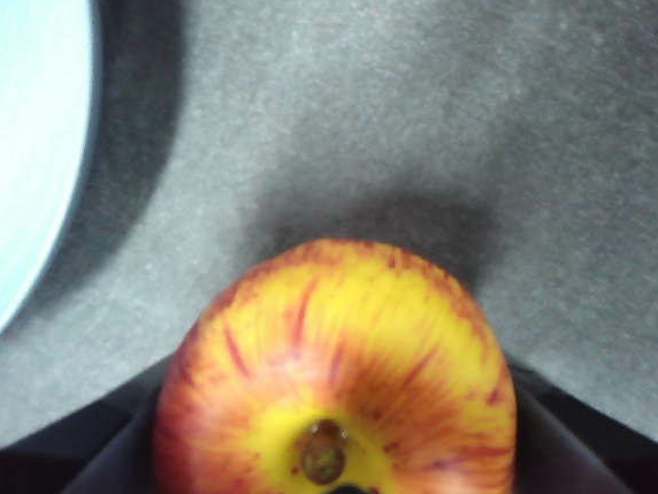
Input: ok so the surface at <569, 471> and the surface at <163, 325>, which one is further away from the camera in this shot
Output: The surface at <163, 325>
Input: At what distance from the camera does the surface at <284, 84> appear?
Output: 135 millimetres
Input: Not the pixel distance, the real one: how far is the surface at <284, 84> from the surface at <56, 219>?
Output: 63 millimetres
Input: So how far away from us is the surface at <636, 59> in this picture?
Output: 129 millimetres
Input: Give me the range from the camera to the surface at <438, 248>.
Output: 139 millimetres
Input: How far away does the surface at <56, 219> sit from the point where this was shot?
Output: 118 millimetres
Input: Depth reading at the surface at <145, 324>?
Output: 148 millimetres
